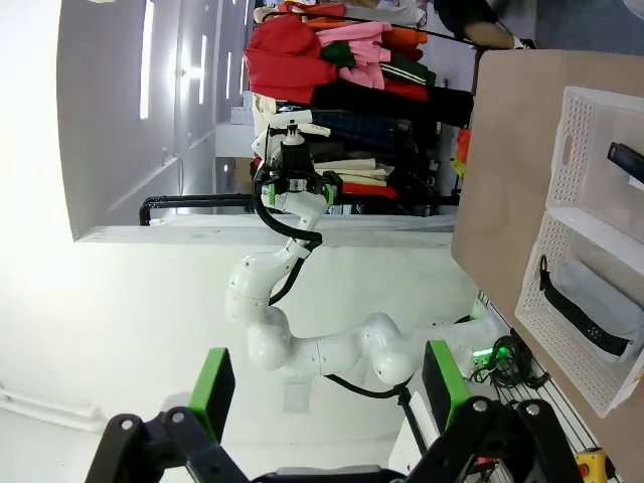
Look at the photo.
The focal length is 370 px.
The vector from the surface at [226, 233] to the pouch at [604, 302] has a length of one hundred eighty-five centimetres.
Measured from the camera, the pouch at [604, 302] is forty-five centimetres away.
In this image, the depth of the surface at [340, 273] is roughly two hundred one centimetres.
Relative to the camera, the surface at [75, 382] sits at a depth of two hundred seventeen centimetres.
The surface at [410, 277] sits two hundred eight centimetres from the camera.
